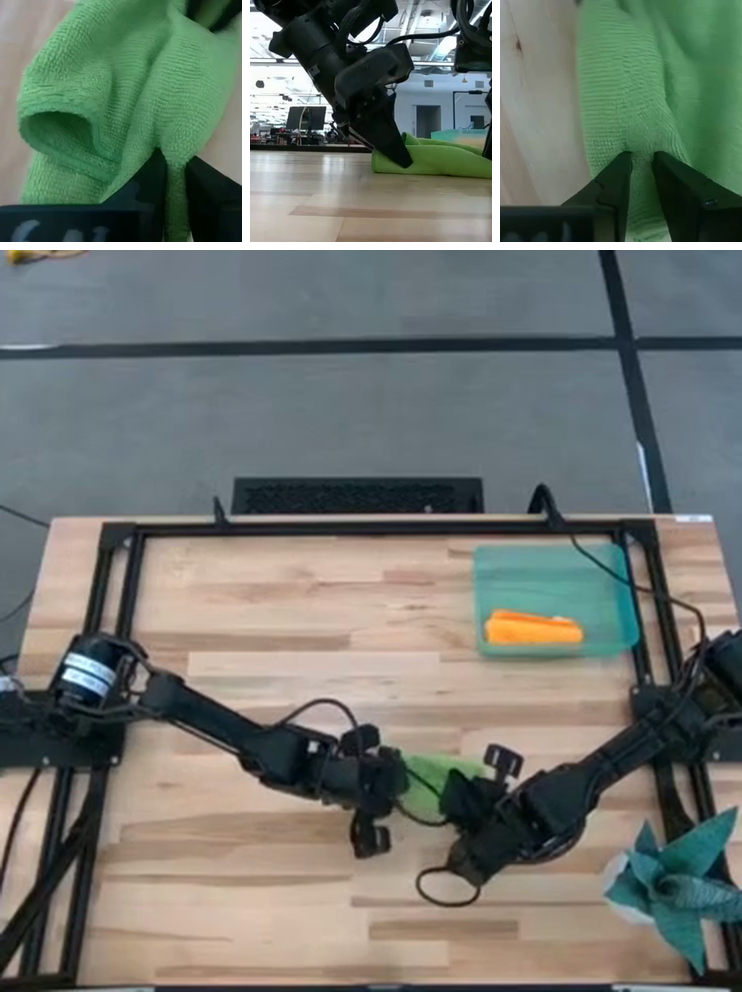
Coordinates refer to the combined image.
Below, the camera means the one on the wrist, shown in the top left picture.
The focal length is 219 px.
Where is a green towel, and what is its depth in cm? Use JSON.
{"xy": [177, 145], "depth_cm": 9.7}
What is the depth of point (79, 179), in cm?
11.0
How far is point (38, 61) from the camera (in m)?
0.097
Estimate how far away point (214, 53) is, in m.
0.118
